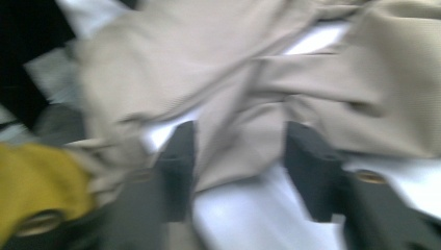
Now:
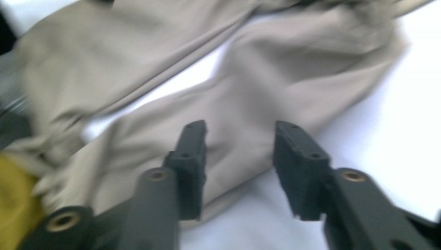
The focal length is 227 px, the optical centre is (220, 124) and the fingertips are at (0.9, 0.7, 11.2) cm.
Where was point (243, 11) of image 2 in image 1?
[305, 20]
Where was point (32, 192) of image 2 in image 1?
[88, 189]
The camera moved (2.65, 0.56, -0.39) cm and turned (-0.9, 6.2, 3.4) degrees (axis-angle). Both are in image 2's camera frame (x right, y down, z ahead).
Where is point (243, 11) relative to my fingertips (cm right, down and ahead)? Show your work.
In image 1: (305, 20)
Lens distortion: small
Corrected for the turn = (305, 20) rotated by (0.9, -6.2, -3.4) degrees = (272, 15)
Parallax in x = 272 − 243 = 29 px
Pixels from centre = 272 − 220 = 52 px
Depth = (focal length × move right − pixels from centre × move ahead) ÷ parallax = (227 × 2.65 − 52 × (-0.39)) ÷ 29 = (601.55 − (-20.28)) ÷ 29 = 621.83 ÷ 29 = 21.4 cm
Right of the camera = (x − centre x) × depth ÷ focal length = (243 − 220) × 21.4 ÷ 227 = 2.2 cm
Down from the camera = (y − centre y) × depth ÷ focal length = (11 − 124) × 21.4 ÷ 227 = -10.7 cm
Offset = (right, down, depth) − fingertips = (2.2, -10.7, 21.4) − (0.9, 0.7, 11.2) = (1.3, -11.4, 10.2) cm
Is that point where the fingertips would close? no
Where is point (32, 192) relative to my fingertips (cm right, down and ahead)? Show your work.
In image 1: (88, 189)
Lens distortion: small
Corrected for the turn = (88, 189) rotated by (0.9, -6.2, -3.4) degrees = (58, 199)
Parallax in x = 58 − 32 = 26 px
Pixels from centre = 58 − 220 = -162 px
Depth = (focal length × move right − pixels from centre × move ahead) ÷ parallax = (227 × 2.65 − (-162) × (-0.39)) ÷ 26 = (601.55 − 63.18) ÷ 26 = 538.37 ÷ 26 = 20.7 cm
Right of the camera ≈ -17.3 cm
Down from the camera ≈ 6.2 cm
Offset = (right, down, depth) − fingertips = (-17.3, 6.2, 20.7) − (0.9, 0.7, 11.2) = (-18.2, 5.5, 9.5) cm
Is that point where the fingertips would close? no
